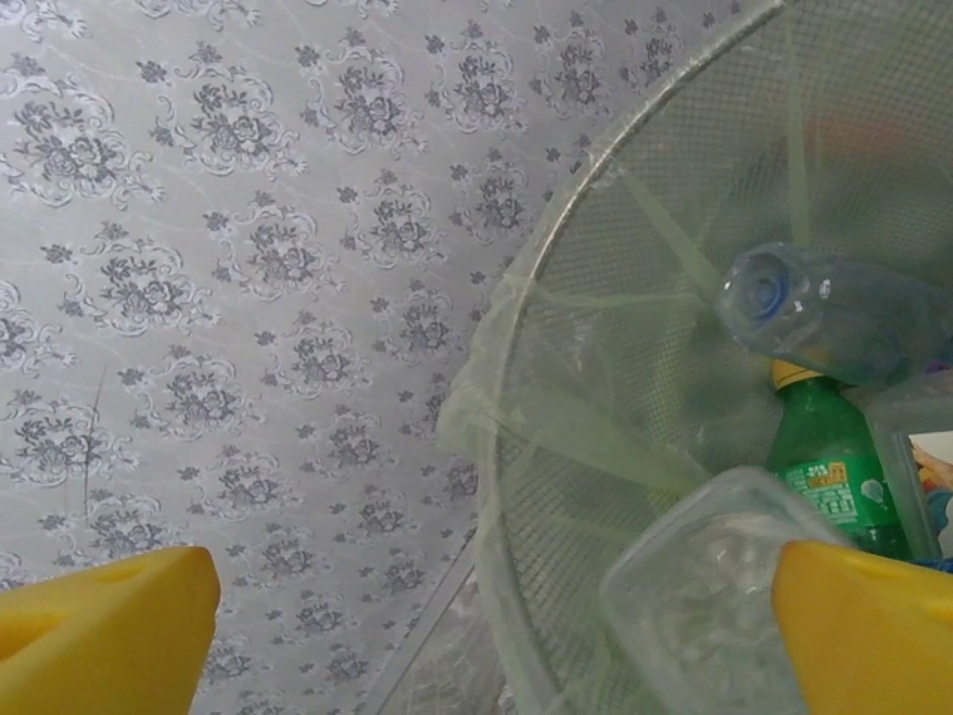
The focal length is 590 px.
Input: right or left: gripper position relative to the green-and-white label near (x=845, y=487) in the photo?
Output: left
Input: As the picture shows it, must the green bottle near (x=822, y=450) be moved right or left so that it lines up with the unmoving gripper?
Output: left
